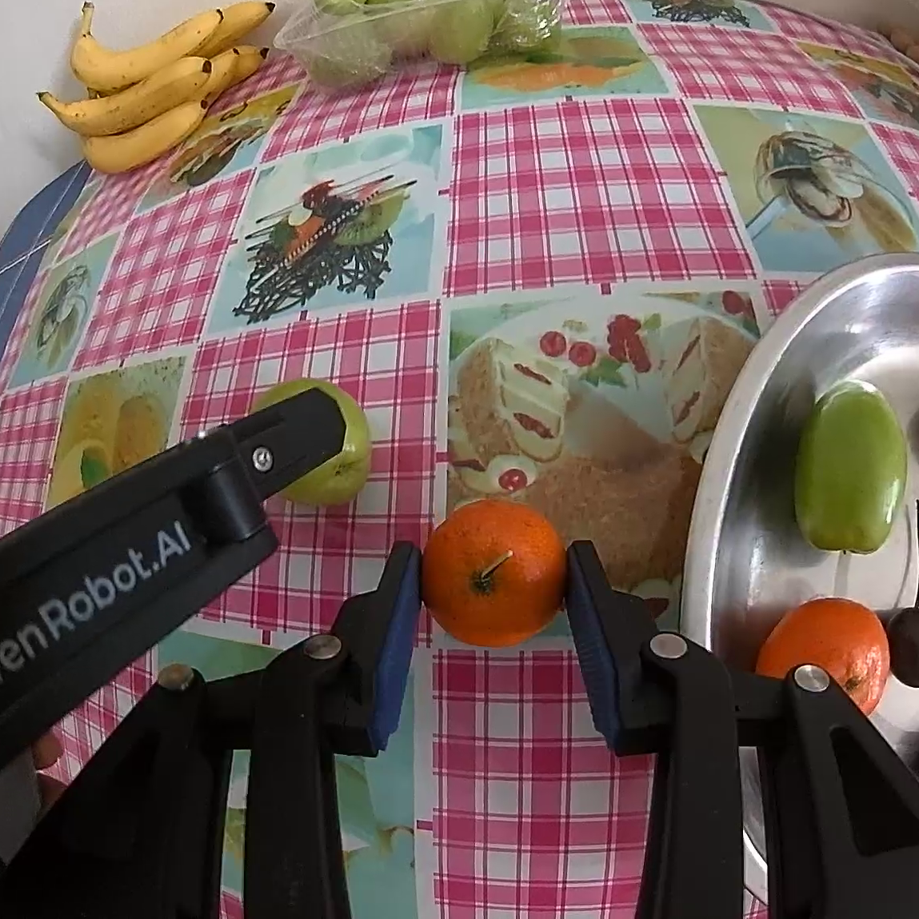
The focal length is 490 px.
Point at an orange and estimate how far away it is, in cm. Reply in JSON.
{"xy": [492, 585], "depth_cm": 11.2}
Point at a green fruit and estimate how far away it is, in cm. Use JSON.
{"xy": [852, 454], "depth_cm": 10.6}
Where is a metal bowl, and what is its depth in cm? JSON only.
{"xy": [741, 563], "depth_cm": 12.1}
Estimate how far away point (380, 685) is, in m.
0.072
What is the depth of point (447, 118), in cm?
22.4
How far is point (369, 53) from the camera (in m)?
0.225
